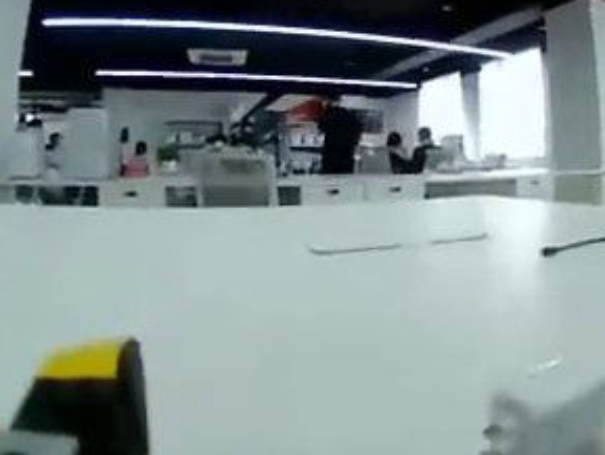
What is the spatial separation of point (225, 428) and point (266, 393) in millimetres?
43

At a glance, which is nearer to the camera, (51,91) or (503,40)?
(503,40)

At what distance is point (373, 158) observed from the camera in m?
3.861

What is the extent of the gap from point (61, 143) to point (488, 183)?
3.049m

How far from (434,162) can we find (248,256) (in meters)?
4.819

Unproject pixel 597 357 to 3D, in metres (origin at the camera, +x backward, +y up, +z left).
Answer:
(-0.231, -0.094, -0.181)

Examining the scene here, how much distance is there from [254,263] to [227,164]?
177.1cm

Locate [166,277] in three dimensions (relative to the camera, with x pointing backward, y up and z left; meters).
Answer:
(-0.501, -0.063, 0.160)

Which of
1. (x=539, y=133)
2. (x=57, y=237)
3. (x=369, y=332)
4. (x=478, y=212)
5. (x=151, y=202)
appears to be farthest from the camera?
(x=539, y=133)

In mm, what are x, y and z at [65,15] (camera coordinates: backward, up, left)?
(-4415, 2334, 3044)

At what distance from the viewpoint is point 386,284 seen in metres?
0.462

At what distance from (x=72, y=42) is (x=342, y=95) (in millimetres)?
4104

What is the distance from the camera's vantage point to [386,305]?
393 millimetres

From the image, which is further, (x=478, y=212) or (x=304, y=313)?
(x=478, y=212)

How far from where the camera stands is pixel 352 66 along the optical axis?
593.8 cm

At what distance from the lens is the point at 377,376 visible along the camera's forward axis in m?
0.261

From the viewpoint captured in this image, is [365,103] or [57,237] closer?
[57,237]

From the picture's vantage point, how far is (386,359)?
11.17 inches

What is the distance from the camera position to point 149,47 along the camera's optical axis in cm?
562.0

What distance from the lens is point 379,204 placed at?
120.6 cm

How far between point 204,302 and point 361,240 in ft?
1.157

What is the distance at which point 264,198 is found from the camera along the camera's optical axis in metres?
2.298

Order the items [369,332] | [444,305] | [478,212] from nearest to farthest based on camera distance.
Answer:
[369,332] → [444,305] → [478,212]
